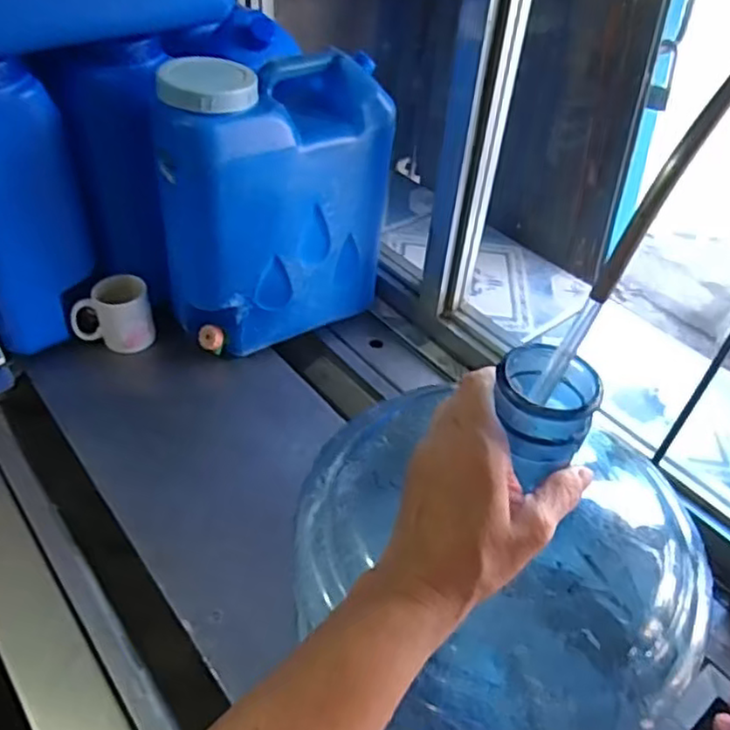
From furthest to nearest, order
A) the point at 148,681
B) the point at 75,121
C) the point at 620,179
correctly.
the point at 620,179
the point at 75,121
the point at 148,681

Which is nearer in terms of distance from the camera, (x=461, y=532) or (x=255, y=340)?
(x=461, y=532)

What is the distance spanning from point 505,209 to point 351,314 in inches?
19.39

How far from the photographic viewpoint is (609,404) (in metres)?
1.08

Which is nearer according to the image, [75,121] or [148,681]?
[148,681]

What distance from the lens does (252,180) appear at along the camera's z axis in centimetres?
84.0

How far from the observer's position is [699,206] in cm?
217.3

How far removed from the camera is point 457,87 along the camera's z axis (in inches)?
33.38

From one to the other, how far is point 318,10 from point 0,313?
0.97m

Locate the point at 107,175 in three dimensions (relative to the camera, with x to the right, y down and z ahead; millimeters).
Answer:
(-382, -281, 974)

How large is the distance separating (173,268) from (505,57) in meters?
0.55

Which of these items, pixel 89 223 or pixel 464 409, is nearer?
pixel 464 409

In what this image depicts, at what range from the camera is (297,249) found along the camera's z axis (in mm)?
948

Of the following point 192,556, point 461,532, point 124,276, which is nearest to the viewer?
point 461,532

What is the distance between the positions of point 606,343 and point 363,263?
1.516 ft

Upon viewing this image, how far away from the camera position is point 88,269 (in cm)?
101.9

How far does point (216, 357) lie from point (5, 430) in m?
0.32

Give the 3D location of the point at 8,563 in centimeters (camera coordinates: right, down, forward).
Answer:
(-43.1, 23.9, 79.8)

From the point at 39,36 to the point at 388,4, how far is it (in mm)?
893

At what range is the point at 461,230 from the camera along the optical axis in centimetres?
99.0

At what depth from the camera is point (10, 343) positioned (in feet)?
3.28

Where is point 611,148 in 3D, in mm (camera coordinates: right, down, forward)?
(438, -385, 1177)

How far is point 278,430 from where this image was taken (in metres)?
0.95
